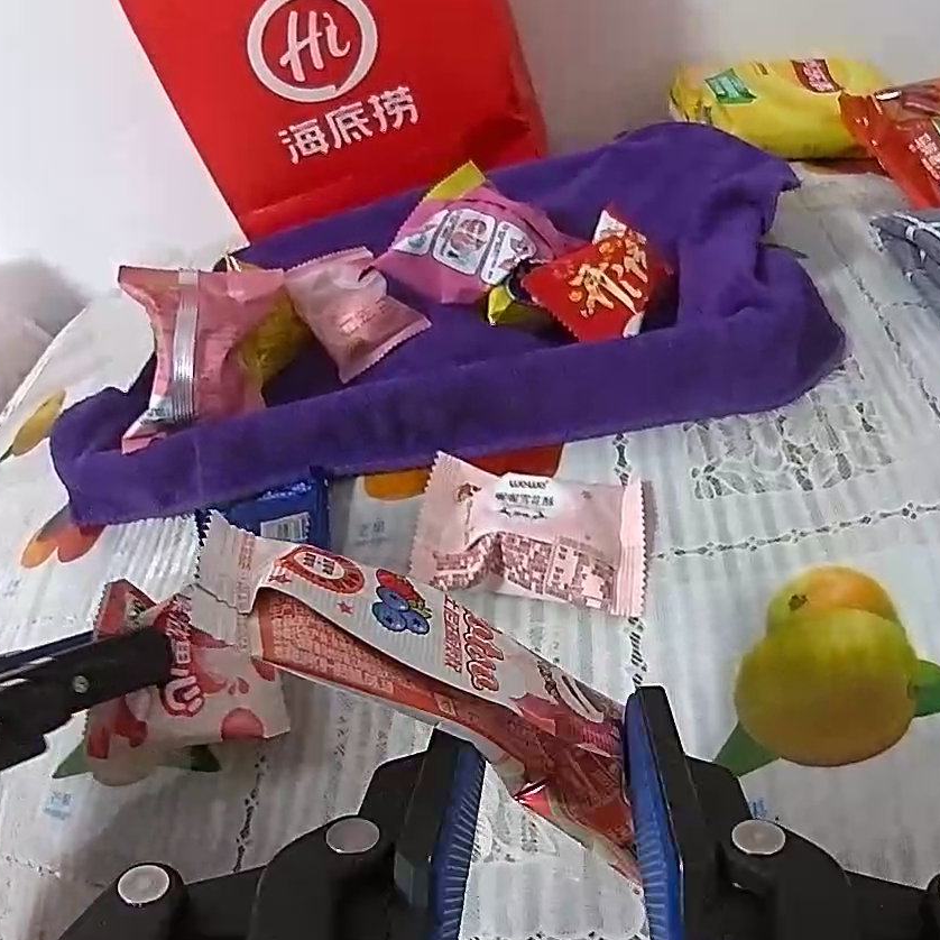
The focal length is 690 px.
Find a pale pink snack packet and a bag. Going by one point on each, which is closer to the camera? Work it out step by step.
Pale pink snack packet: at (514, 532), depth ~ 21.3 cm
Bag: at (326, 30), depth ~ 32.4 cm
Comparison: 21.3 < 32.4
Closer to the camera: pale pink snack packet
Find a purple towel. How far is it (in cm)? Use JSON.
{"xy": [744, 334], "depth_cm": 23.2}
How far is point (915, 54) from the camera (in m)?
0.417
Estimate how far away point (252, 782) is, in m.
0.199
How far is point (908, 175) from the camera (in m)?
0.311
